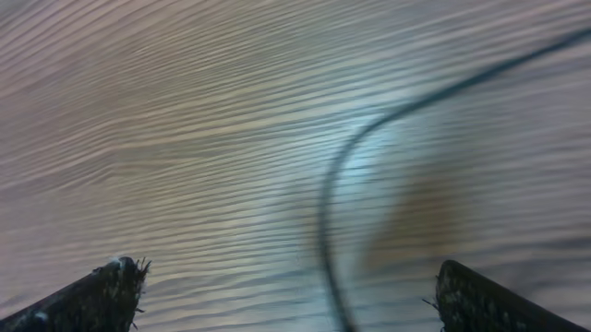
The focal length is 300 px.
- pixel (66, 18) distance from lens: 24.0 centimeters.
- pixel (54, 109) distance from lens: 24.3 centimeters.
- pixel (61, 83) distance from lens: 24.0 centimeters.
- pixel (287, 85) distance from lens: 18.1 centimeters.
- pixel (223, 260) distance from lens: 19.3 centimeters.
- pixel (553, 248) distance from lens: 14.0 centimeters.
